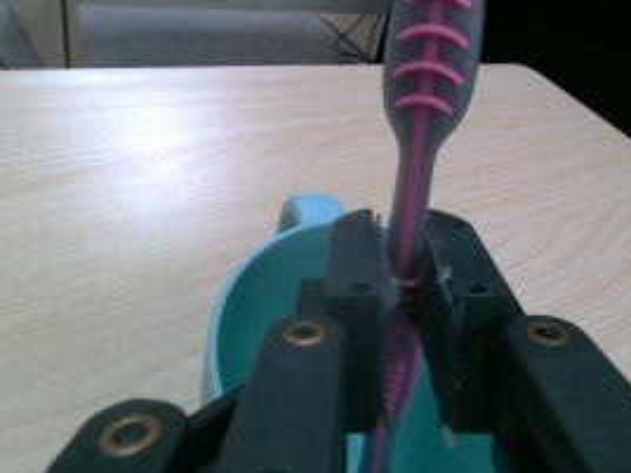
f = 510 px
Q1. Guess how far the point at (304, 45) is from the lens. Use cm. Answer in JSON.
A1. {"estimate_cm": 203.0}

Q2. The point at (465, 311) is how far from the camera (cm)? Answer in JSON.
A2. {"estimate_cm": 7.5}

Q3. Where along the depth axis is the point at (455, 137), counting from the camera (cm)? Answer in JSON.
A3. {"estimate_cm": 41.7}

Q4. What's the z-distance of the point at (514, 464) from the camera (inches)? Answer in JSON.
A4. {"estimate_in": 2.7}

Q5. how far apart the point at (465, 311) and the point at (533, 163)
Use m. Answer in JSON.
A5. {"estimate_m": 0.390}

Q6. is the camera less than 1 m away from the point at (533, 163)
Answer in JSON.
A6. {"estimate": true}

